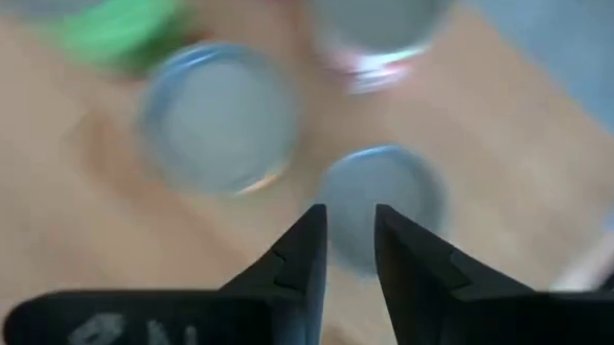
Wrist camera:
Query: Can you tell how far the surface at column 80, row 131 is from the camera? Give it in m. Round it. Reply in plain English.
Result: The depth is 0.34 m.
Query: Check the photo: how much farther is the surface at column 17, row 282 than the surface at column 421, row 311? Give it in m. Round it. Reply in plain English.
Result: The surface at column 17, row 282 is 0.25 m farther back.
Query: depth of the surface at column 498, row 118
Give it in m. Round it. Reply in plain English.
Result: Looks like 0.20 m.
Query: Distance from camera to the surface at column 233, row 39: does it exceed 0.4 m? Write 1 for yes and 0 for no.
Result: 0
